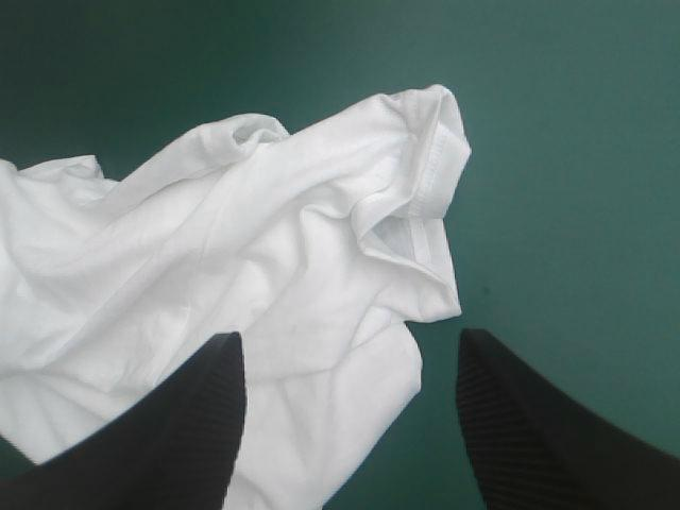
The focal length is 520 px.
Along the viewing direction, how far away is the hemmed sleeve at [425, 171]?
0.246 m.
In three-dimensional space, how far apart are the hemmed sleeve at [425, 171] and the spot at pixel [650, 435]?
0.177 m.
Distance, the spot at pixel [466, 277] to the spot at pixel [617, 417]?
0.102 m.
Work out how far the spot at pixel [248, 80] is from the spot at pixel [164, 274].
0.116 m.
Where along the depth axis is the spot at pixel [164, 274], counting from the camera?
0.280 m.
